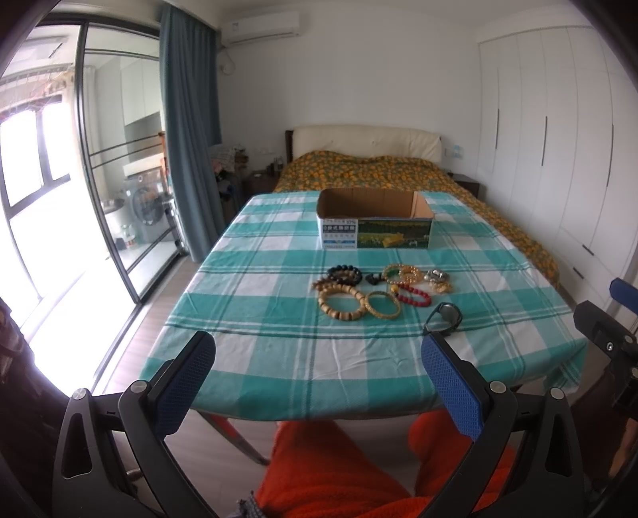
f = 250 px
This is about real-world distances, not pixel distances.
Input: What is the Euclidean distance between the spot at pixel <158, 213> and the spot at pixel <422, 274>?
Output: ~247 centimeters
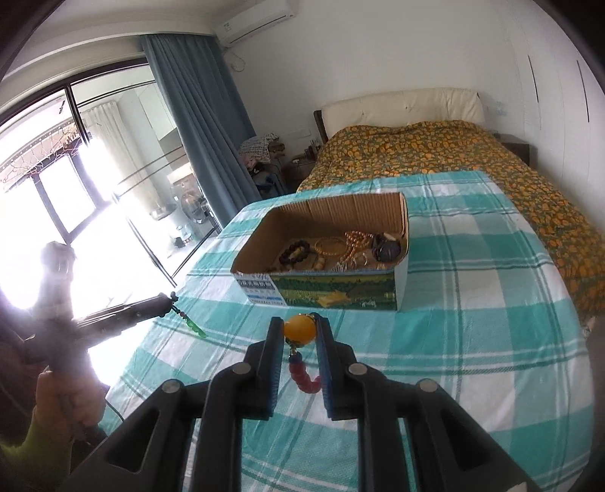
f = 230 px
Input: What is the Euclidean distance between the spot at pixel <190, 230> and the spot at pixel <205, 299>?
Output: ~261 centimeters
